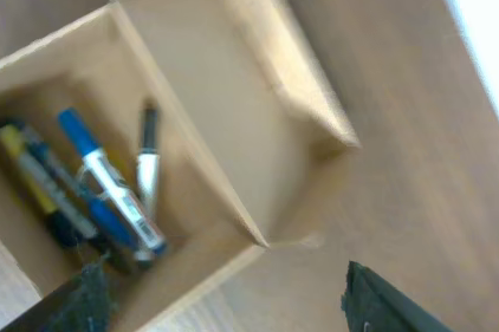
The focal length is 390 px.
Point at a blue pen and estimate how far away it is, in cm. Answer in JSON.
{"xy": [105, 216], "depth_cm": 32.3}
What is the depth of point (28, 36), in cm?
31.9
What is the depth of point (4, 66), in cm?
22.5
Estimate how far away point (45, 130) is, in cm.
32.2
